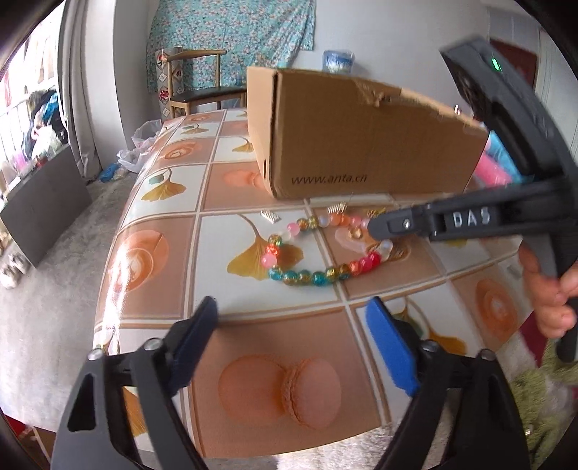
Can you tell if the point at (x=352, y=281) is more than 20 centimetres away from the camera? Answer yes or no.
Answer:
no
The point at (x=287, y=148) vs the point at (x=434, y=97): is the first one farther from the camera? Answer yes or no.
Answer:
no
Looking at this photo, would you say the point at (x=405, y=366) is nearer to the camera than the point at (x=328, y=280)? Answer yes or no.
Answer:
yes
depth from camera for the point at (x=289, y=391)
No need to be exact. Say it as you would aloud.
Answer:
ten centimetres
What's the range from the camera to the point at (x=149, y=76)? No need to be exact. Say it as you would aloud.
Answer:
one hundred sixteen centimetres
